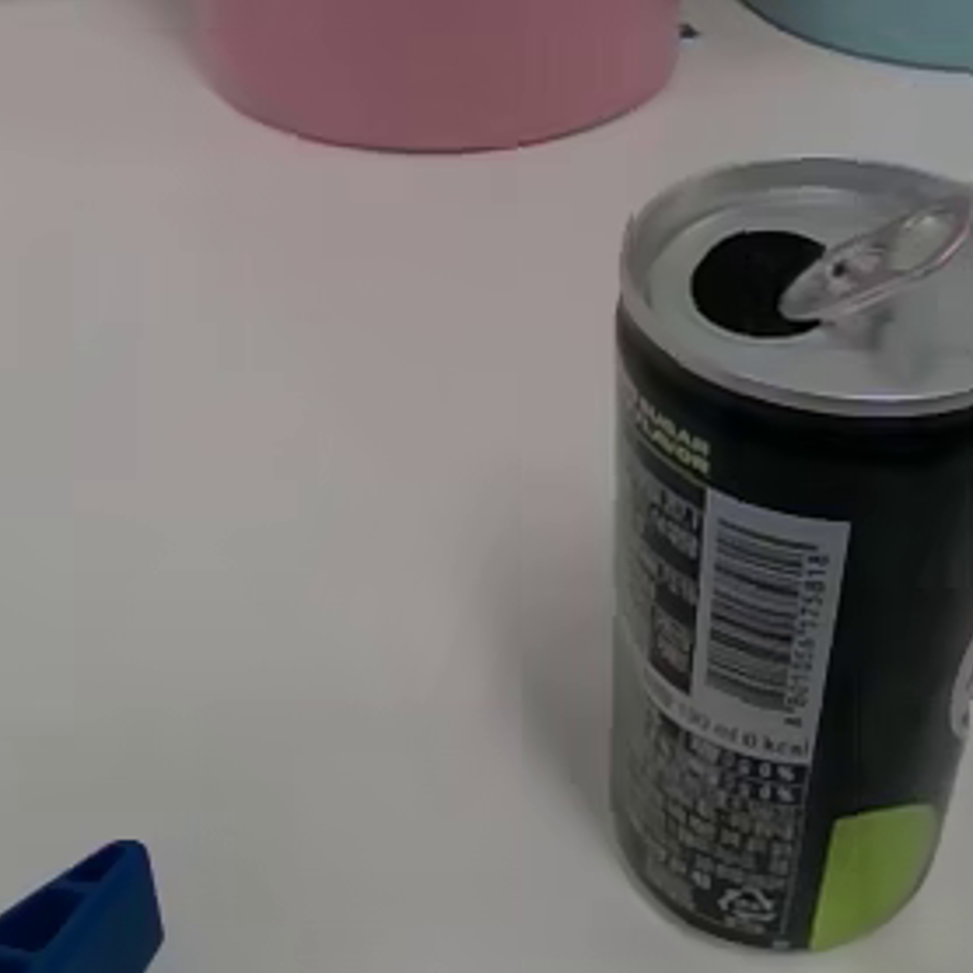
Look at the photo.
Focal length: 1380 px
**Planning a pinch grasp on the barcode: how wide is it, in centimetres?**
1.3 cm.

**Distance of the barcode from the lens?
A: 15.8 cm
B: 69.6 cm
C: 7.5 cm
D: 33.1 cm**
A: 15.8 cm

